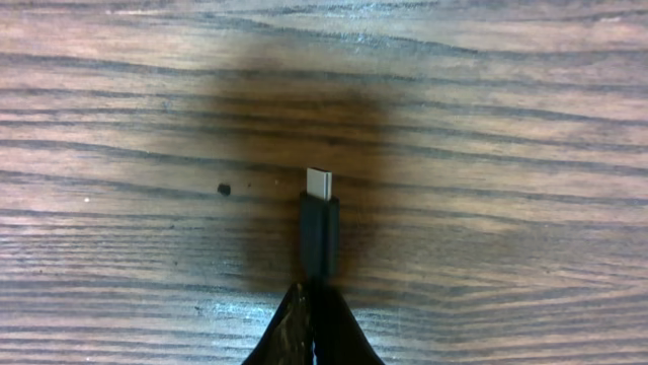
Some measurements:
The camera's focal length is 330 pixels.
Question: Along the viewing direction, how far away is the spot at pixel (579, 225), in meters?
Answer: 0.094 m

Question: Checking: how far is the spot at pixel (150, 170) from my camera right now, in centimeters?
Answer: 8.9 cm

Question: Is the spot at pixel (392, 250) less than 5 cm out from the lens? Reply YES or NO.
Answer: NO

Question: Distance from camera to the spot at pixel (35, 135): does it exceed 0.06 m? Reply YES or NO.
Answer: YES

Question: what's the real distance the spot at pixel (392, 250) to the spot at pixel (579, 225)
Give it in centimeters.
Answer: 5.4 cm

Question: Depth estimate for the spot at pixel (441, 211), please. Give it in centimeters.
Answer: 9.2 cm

